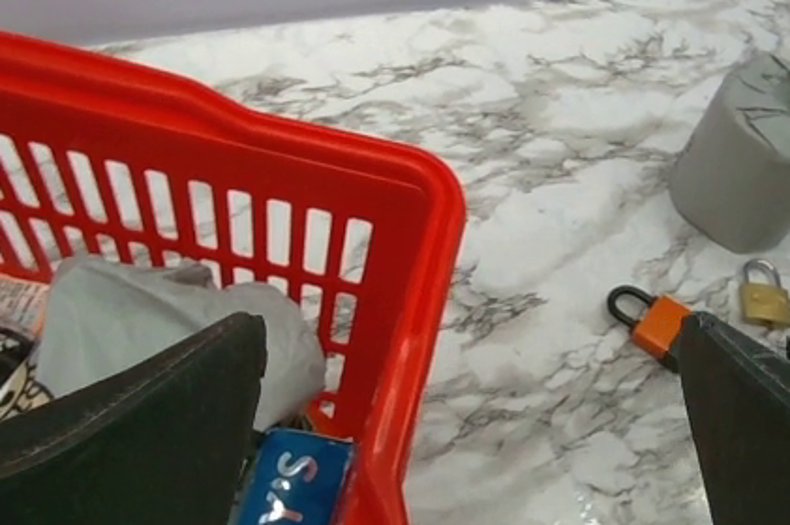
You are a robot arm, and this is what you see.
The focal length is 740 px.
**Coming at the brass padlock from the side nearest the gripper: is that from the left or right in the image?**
left

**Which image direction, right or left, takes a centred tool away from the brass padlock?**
left

